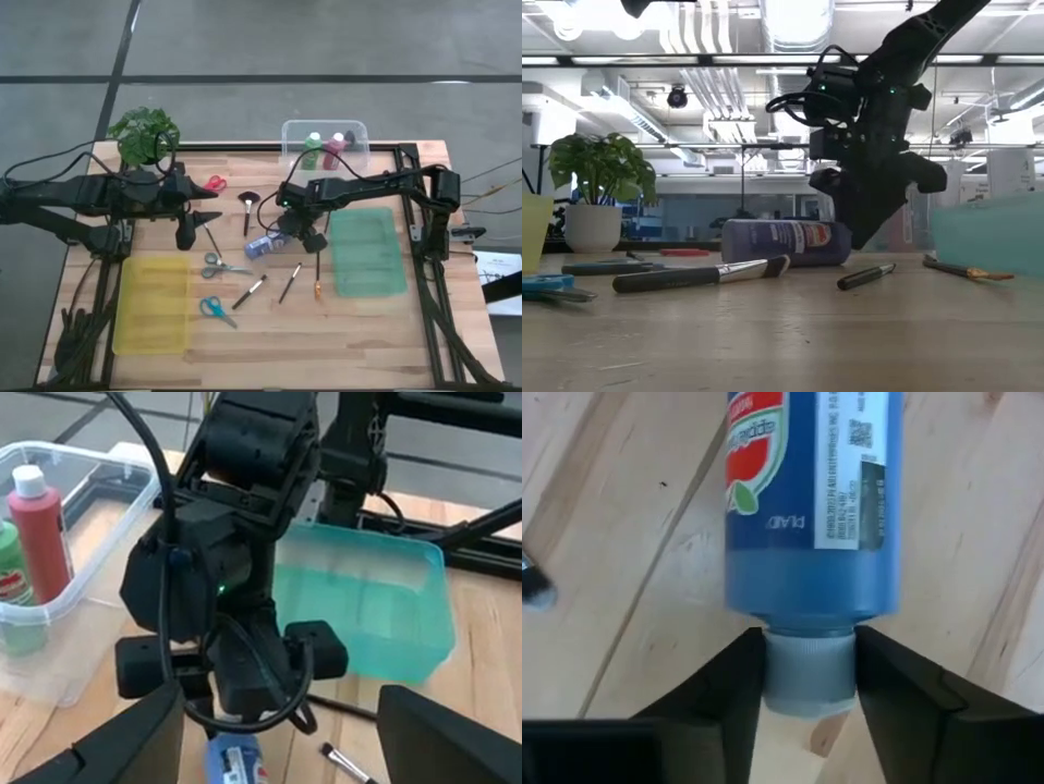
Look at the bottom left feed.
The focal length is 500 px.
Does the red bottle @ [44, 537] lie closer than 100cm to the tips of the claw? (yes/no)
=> Yes.
